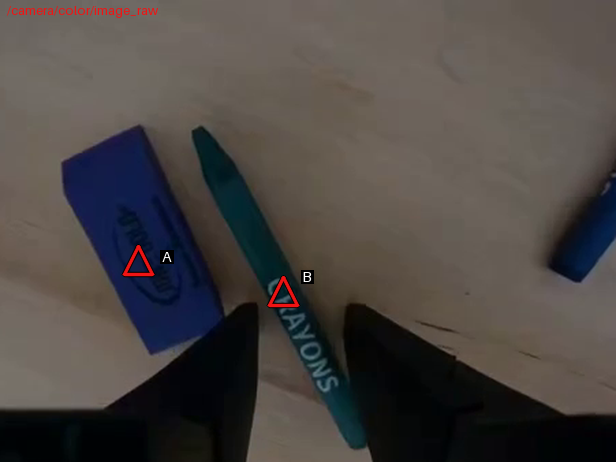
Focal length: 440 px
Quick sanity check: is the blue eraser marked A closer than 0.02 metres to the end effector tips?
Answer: No.
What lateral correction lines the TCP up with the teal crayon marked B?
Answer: 0.007 metres to the left.
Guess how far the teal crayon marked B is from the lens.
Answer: ~0.105 metres.
